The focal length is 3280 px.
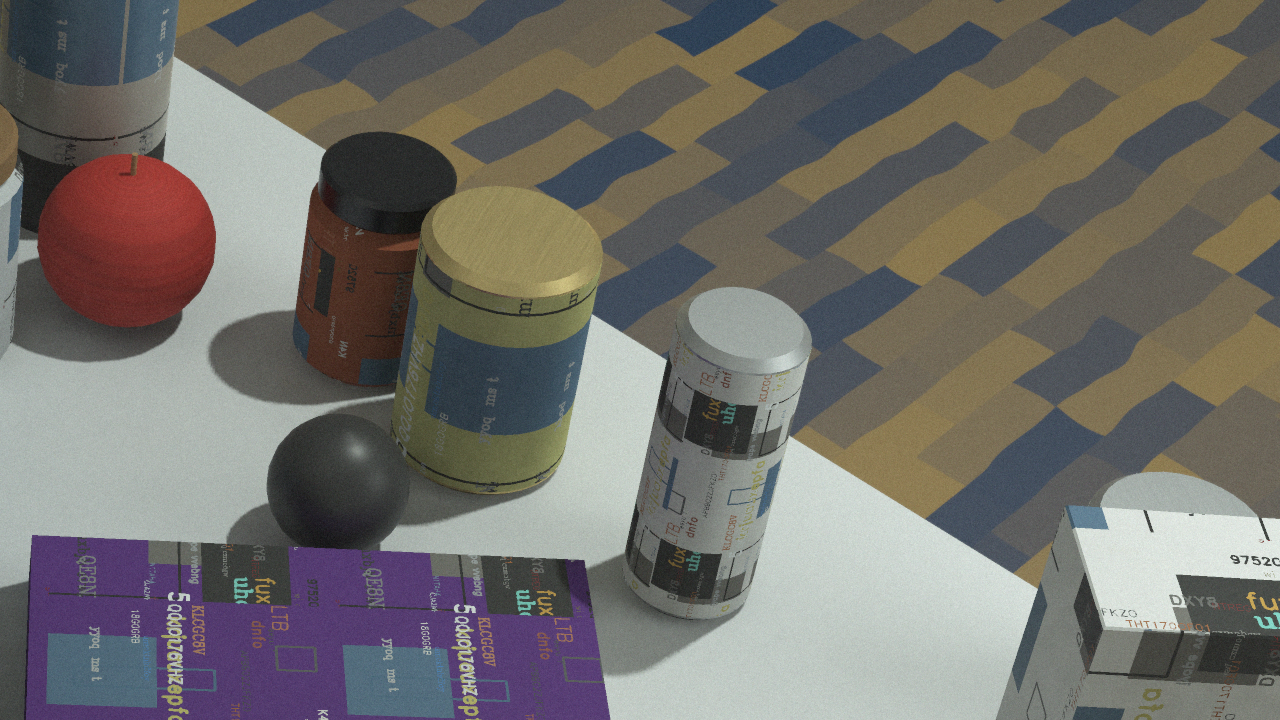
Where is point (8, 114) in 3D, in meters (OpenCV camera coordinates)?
(-0.256, -0.099, 1.329)

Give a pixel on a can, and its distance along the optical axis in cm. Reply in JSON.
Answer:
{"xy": [715, 452], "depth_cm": 126.2}

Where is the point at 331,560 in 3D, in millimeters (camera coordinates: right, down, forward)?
(-120, 78, 1274)

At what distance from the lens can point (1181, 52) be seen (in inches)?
125.38

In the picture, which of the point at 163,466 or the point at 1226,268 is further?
the point at 1226,268

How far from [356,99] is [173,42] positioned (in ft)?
4.77

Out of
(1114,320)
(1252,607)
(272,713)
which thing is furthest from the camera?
(1114,320)

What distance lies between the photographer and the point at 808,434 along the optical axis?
260.8cm

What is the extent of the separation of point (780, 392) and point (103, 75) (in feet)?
1.14

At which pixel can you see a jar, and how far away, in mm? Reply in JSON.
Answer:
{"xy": [365, 253], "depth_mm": 1353}

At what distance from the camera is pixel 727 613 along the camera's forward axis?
131.9cm

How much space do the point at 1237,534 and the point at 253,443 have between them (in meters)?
0.46

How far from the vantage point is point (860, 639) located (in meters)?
1.33

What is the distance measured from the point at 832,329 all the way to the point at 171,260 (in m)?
1.40

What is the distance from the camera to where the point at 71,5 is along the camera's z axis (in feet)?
4.51

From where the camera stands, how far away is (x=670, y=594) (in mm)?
1307

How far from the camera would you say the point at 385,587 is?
126.7 cm

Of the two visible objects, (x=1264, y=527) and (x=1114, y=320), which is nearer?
(x=1264, y=527)

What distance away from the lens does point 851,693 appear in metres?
1.30
